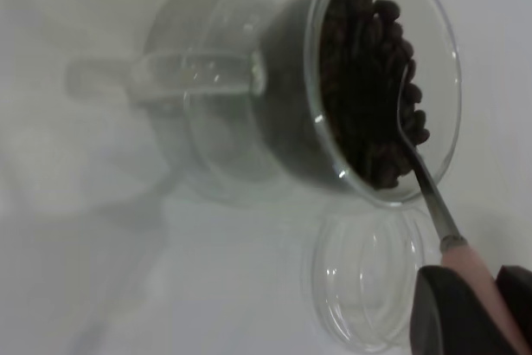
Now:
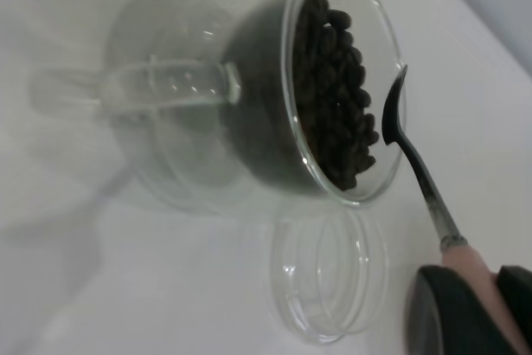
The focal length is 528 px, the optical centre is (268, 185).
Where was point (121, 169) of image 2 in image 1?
[155, 160]
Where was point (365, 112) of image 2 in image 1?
[415, 108]
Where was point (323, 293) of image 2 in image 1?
[368, 301]
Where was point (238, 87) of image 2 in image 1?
[263, 78]
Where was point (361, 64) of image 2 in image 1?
[412, 57]
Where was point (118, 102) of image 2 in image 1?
[156, 93]
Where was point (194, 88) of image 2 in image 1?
[218, 77]
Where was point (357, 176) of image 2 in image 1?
[400, 175]
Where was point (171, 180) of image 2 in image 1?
[207, 174]
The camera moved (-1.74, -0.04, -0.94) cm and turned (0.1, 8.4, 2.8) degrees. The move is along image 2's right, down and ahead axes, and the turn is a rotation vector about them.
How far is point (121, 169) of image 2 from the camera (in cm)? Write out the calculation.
Match in image 1: (155, 160)
Lens distortion: small
With the camera's turn undone = (155, 160) rotated by (-0.1, -8.4, -2.8) degrees = (70, 168)
Shift in x = 70 - 121 = -51 px
Pixels from centre = 70 - 268 = -198 px
Depth = (focal length · move right - pixels from centre · move ahead) / shift = (528 · (-1.74) - (-198) · (-0.94)) / (-51) = (-918.72 - 186.12) / (-51) = -1104.84 / (-51) = 21.7 cm
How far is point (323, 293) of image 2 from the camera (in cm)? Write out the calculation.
Match in image 1: (368, 301)
Lens distortion: small
With the camera's turn undone = (368, 301) rotated by (-0.1, -8.4, -2.8) degrees = (295, 297)
Shift in x = 295 - 323 = -28 px
Pixels from centre = 295 - 268 = 27 px
Depth = (focal length · move right - pixels from centre · move ahead) / shift = (528 · (-1.74) - 27 · (-0.94)) / (-28) = (-918.72 - (-25.38)) / (-28) = -893.34 / (-28) = 31.9 cm
